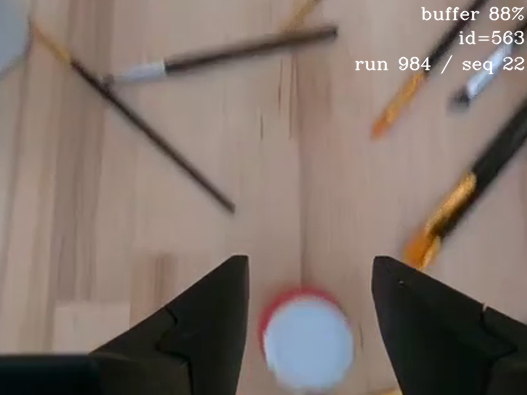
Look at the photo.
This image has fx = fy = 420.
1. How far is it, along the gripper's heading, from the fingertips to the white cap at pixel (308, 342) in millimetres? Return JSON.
{"estimate_mm": 6}
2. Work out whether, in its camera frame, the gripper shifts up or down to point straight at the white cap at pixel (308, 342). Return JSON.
{"estimate": "down"}
